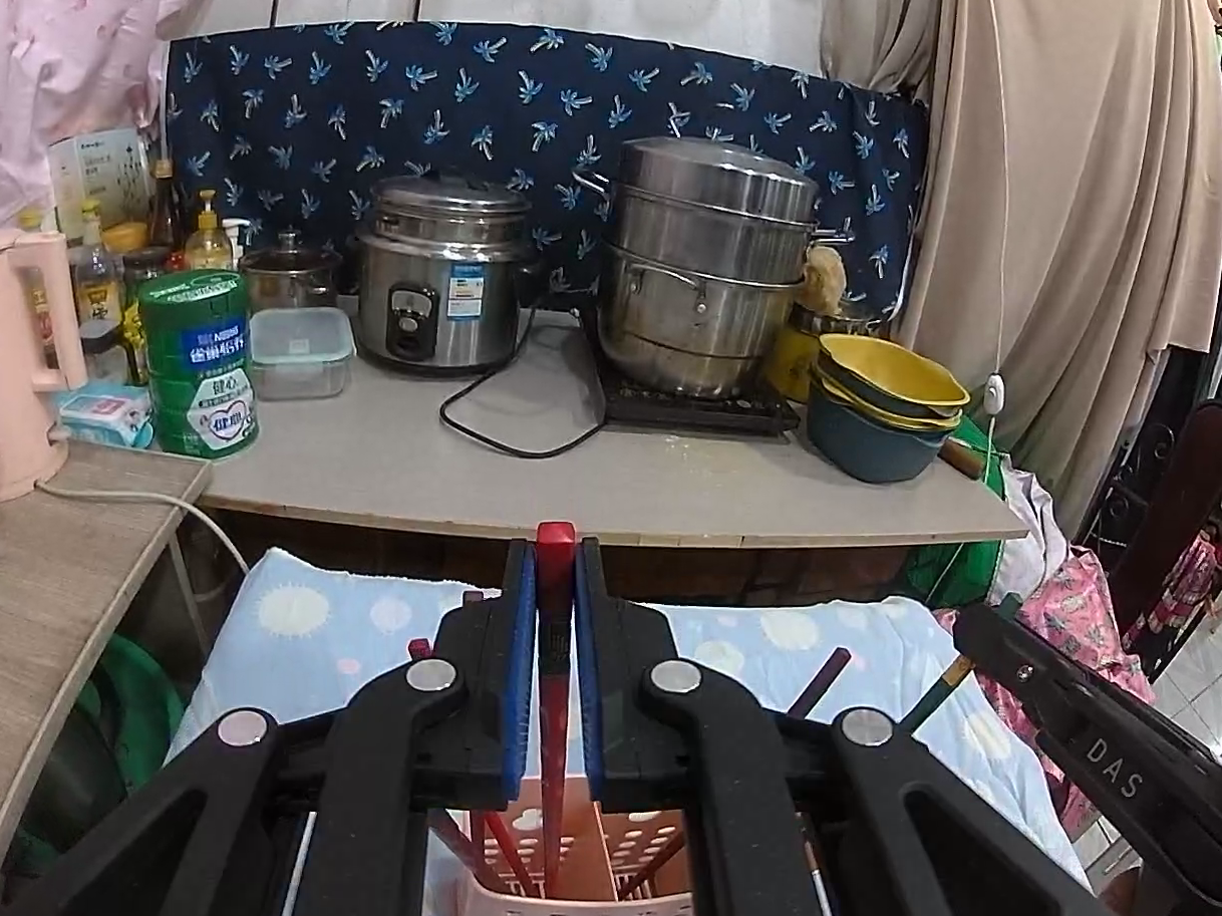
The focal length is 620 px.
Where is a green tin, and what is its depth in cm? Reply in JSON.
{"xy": [199, 366], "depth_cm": 55.2}
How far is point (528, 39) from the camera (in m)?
0.904
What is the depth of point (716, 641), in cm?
50.1
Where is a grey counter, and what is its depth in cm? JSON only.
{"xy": [450, 475], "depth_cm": 65.2}
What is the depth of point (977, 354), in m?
1.024
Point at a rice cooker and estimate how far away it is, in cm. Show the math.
Position in the image: (442, 290)
Opposite edges: (431, 375), (453, 177)
Apparent span = √((453 − 431)² + (375 − 177)²) = 199 px
True span ≈ 27.1 cm
Depth = focal length × true span ÷ apparent span = 620 × 27.1 ÷ 199 = 84.4 cm
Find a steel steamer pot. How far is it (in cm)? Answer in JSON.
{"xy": [706, 266], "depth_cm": 72.3}
